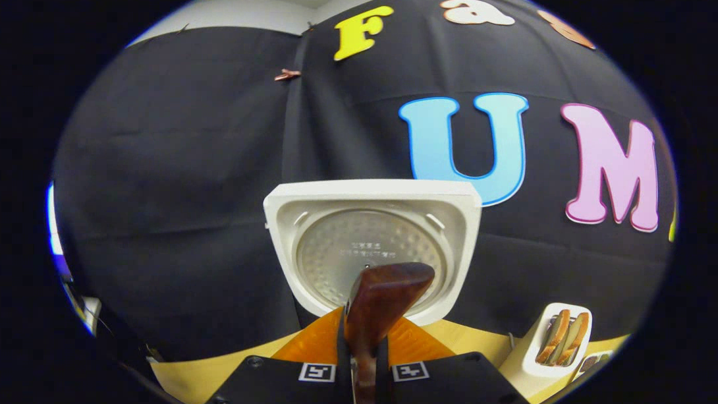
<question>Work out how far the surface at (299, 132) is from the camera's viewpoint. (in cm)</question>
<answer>Close to 74.6 cm.</answer>
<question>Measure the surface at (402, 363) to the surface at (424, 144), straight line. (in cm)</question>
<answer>Straight line: 50.7 cm.</answer>
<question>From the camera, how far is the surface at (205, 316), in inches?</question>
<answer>24.9 in or so.</answer>
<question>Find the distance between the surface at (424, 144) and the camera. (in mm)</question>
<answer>Around 487 mm.</answer>
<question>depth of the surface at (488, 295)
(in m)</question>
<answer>It's 0.413 m away.</answer>
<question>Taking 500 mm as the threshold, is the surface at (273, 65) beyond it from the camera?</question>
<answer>yes</answer>
